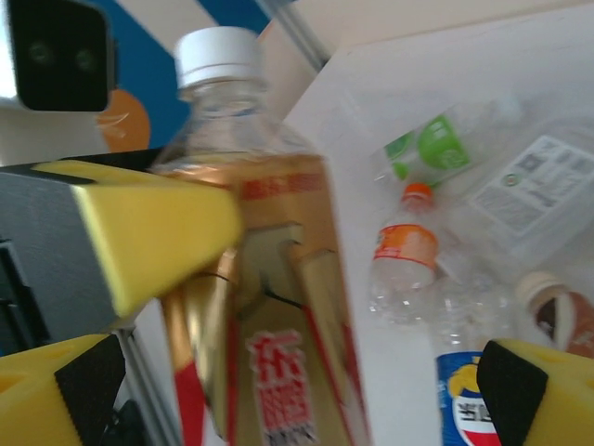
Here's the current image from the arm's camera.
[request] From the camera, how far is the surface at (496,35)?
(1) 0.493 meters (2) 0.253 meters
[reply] (1) 0.493 meters
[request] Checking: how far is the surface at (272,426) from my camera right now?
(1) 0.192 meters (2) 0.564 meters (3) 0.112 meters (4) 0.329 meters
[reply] (3) 0.112 meters
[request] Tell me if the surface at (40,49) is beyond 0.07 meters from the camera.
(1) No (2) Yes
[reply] (2) Yes
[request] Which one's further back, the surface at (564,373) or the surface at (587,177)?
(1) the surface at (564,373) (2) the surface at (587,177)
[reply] (2) the surface at (587,177)
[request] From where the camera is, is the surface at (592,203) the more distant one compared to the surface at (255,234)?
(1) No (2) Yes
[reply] (2) Yes
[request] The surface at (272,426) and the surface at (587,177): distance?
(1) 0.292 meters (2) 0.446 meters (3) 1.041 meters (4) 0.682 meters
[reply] (1) 0.292 meters
